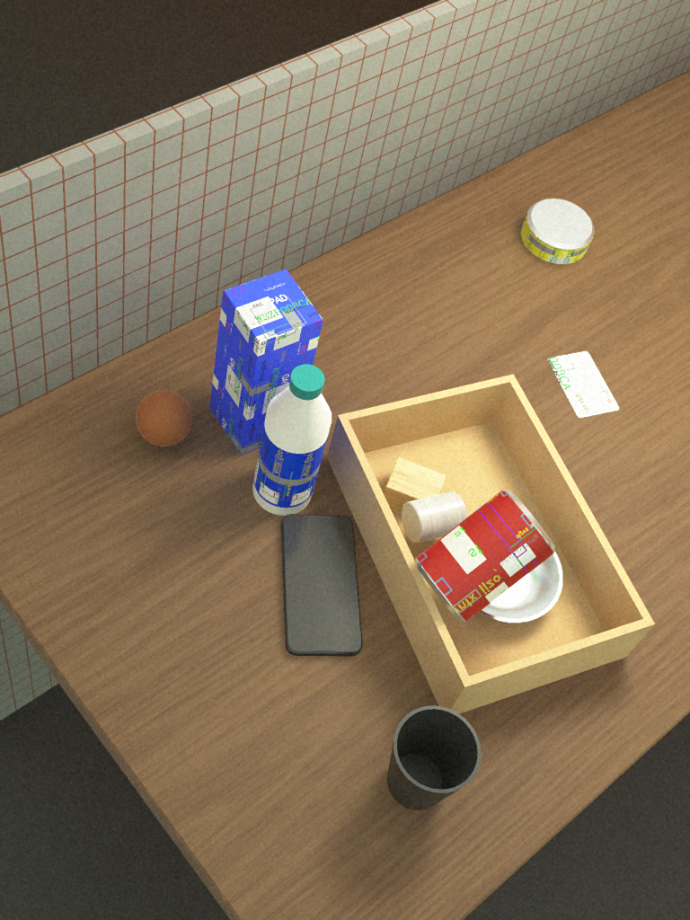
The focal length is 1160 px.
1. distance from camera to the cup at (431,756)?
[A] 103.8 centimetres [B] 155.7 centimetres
[A] 103.8 centimetres
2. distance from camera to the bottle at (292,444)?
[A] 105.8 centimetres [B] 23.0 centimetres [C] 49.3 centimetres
[A] 105.8 centimetres
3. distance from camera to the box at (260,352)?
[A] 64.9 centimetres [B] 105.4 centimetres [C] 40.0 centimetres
[B] 105.4 centimetres
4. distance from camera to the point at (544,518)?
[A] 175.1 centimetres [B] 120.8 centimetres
[B] 120.8 centimetres
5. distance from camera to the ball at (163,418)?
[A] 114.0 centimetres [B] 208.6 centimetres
[A] 114.0 centimetres
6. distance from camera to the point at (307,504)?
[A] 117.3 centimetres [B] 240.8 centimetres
[A] 117.3 centimetres
